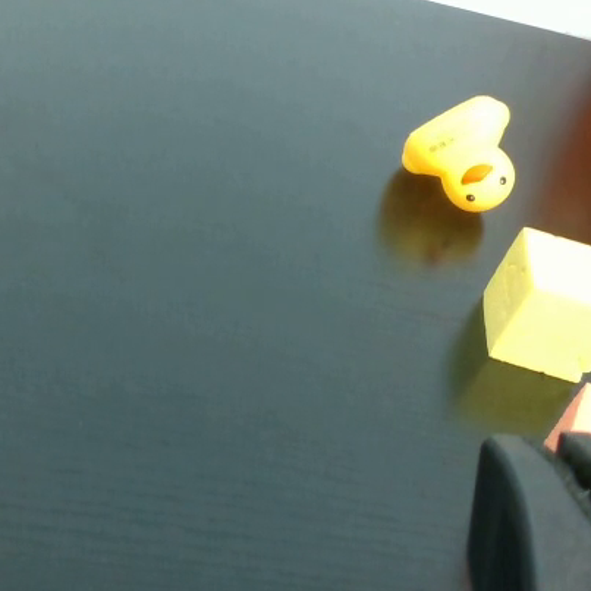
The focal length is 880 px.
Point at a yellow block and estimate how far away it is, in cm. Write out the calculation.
Location: (555, 301)
Opposite edges: (539, 370), (576, 242)
Size in the image = √((576 − 539)² + (370 − 242)²) = 133 px
Real size ≈ 4.9 cm
Depth = focal length × real size ÷ size in the image = 880 × 4.9 ÷ 133 = 32.4 cm
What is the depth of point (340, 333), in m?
0.319
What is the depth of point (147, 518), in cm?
24.4
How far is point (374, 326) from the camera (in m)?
0.327
